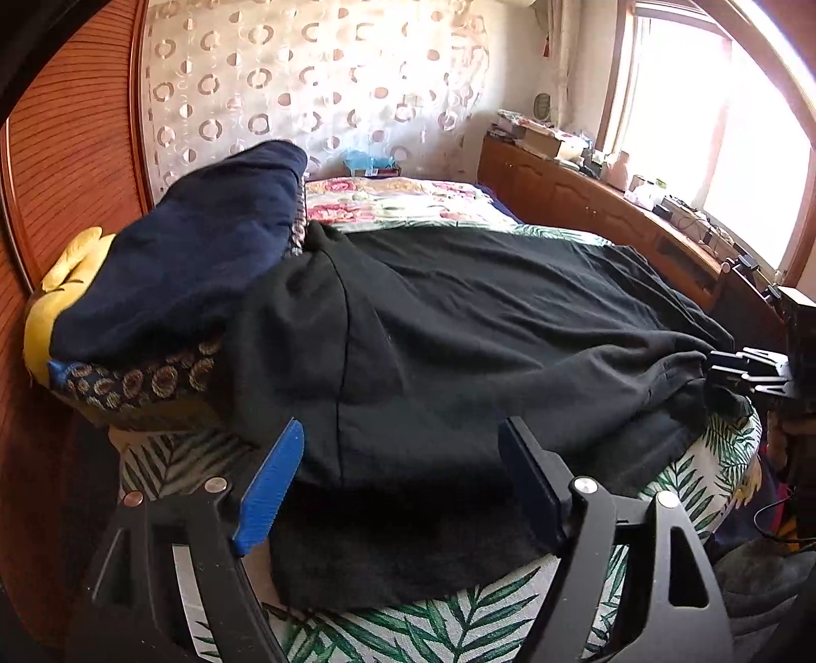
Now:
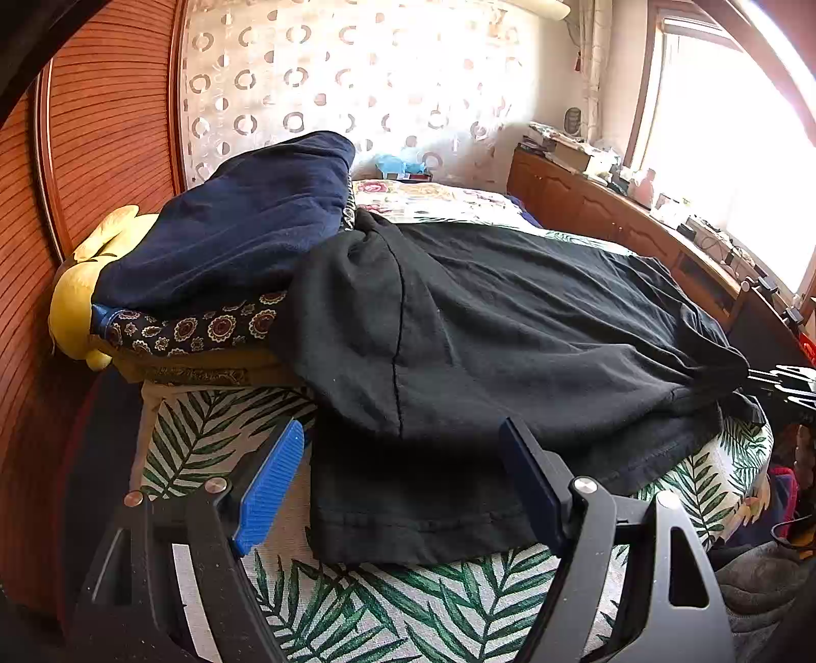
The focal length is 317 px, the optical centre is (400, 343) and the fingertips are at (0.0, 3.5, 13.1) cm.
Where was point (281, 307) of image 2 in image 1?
[218, 356]
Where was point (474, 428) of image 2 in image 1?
[425, 466]
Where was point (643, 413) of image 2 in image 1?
[620, 422]
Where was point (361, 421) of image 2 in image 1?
[300, 475]
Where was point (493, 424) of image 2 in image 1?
[446, 458]
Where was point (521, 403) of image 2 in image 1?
[482, 427]
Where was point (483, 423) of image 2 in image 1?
[434, 459]
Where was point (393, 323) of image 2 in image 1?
[337, 359]
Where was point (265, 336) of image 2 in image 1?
[205, 389]
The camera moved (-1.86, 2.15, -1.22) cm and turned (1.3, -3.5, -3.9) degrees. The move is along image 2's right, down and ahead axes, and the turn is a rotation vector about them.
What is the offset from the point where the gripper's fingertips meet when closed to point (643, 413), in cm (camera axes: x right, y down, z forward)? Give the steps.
In image 1: (620, 422)
Lens distortion: too large to triangulate
Estimated depth: about 18.2 cm
Right of the camera: about 18.3 cm
Down from the camera: about 5.3 cm
Offset = (right, down, depth) - fingertips = (18.3, 5.3, 18.2) - (0.0, 3.5, 13.1) = (18.3, 1.8, 5.1) cm
Between the fingers? no
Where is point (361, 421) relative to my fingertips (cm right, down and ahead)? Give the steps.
In image 1: (300, 475)
Lens distortion: too large to triangulate
Estimated depth: about 13.1 cm
Right of the camera = (x - centre x) * depth / focal length = (361 - 400) * 13.1 / 317 = -1.6 cm
Down from the camera = (y - centre y) * depth / focal length = (421 - 343) * 13.1 / 317 = 3.2 cm
Offset = (right, down, depth) - fingertips = (-1.6, 3.2, 13.1) - (0.0, 3.5, 13.1) = (-1.6, -0.3, 0.0) cm
Between the fingers? yes
